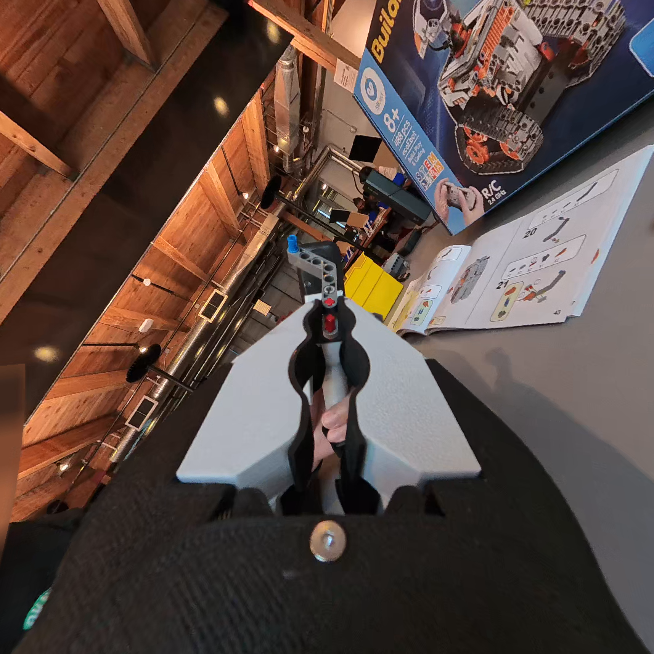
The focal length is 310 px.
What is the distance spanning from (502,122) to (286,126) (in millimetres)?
5654

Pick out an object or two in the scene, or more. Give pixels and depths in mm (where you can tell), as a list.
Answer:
- blue pin (293, 241)
- grey bent beam (318, 268): 152 mm
- blue toy box (523, 80): 223 mm
- open instruction booklet (523, 262): 243 mm

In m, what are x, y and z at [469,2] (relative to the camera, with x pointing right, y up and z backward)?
(0.105, 0.238, -0.223)

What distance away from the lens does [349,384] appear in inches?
9.98

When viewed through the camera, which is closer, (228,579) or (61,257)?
(228,579)

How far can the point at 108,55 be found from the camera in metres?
2.685

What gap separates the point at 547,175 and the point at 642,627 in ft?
1.089

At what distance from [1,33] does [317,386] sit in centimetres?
335.4

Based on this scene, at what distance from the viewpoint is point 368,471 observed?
0.236ft

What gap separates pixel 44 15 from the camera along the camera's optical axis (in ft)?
7.109

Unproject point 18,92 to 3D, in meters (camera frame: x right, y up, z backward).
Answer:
(-2.218, 1.696, -2.278)

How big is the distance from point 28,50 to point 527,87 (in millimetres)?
3443

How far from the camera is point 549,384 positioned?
15.8cm

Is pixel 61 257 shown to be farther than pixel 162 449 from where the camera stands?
Yes

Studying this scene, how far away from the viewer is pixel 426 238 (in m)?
0.629

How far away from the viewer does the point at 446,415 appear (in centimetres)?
7.6

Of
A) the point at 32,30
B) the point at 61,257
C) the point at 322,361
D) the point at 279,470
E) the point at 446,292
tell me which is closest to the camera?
the point at 279,470

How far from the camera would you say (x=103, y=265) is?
2.767 metres
